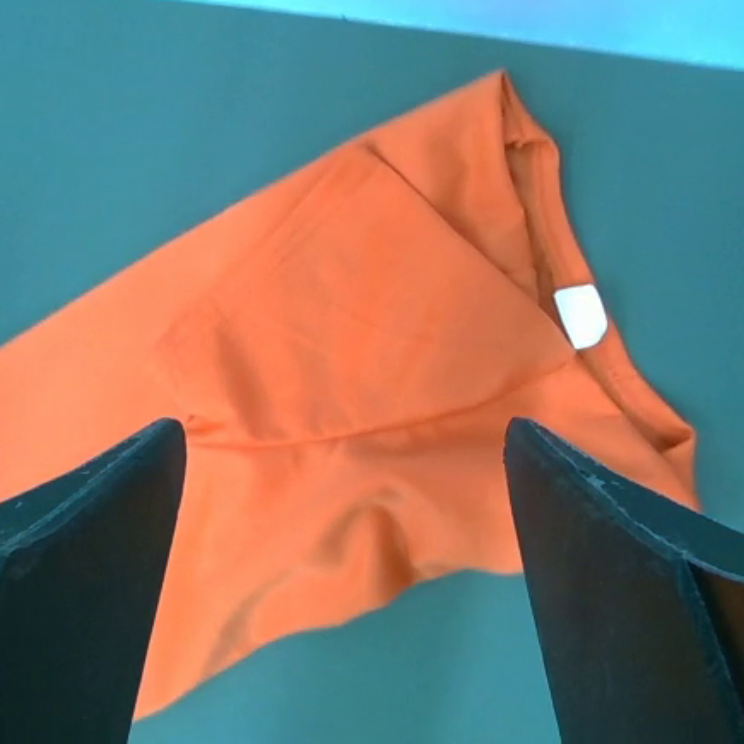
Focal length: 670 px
Operator: Should the white label @ [578, 303] be moved right or left so that it lands in the horizontal middle of the photo?
[a] right [b] left
Robot: b
Operator: If the robot picked up the white label @ [578, 303], which horizontal direction would it need to carry it to reach the orange cloth @ [348, 334]?
[a] right [b] left
Robot: b
